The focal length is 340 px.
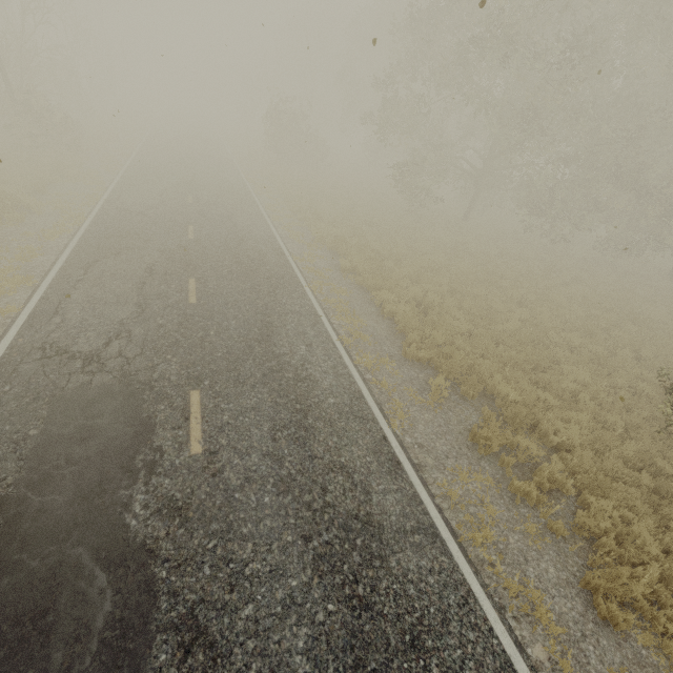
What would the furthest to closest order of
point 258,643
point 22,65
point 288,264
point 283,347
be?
point 22,65, point 288,264, point 283,347, point 258,643

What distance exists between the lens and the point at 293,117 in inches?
1153

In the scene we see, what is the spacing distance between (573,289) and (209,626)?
18.9 meters

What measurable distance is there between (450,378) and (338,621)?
20.2 feet

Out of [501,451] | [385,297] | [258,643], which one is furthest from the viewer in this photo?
[385,297]

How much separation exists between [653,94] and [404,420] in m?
23.6

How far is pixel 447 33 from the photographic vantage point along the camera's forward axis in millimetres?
19781

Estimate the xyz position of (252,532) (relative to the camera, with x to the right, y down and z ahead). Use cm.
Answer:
(-118, 278, 476)

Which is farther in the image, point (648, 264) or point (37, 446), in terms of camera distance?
point (648, 264)

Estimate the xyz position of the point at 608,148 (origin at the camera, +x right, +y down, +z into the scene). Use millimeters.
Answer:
(15020, -10372, 18594)

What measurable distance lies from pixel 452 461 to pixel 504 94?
1961 cm

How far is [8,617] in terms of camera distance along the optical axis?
12.0 feet

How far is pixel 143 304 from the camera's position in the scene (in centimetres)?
888

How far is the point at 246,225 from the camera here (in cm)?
1560

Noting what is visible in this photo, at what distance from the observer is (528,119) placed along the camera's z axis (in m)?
17.3

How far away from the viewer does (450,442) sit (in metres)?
7.20

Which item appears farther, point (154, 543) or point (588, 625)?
point (588, 625)

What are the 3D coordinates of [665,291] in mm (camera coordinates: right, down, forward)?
(18661, -2538, 19109)

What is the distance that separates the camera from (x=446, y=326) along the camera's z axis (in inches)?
418

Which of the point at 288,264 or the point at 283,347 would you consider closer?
the point at 283,347

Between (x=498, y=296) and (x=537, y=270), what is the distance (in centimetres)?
521

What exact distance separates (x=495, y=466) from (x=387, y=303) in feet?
20.5

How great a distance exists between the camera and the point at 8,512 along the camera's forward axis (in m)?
4.48
